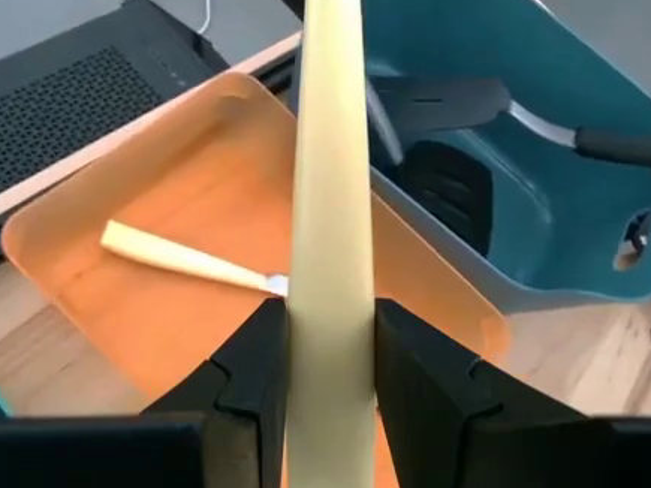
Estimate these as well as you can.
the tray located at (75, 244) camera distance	29.7 cm.
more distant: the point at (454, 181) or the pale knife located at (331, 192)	The point at (454, 181).
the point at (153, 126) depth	28.9 cm.
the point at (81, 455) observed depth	3.4 cm.
